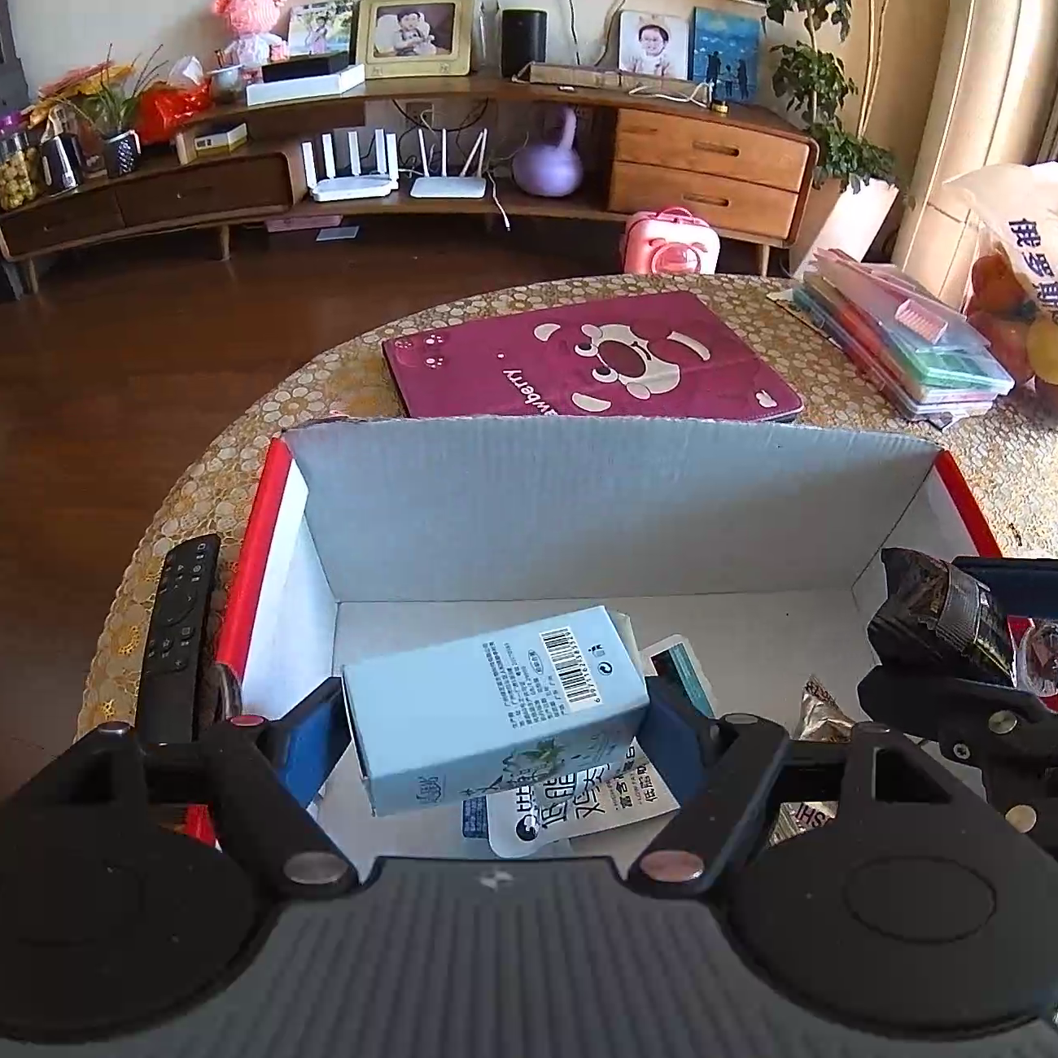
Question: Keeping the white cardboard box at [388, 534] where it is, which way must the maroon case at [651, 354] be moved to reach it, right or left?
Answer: Left.

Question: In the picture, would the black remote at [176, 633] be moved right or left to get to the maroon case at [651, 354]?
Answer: Right.

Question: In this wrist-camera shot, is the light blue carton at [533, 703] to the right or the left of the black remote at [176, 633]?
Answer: Right.

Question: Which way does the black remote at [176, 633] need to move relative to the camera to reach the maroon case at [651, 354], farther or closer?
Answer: Farther.

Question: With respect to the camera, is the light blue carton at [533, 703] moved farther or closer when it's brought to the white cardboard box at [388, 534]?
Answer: Farther.

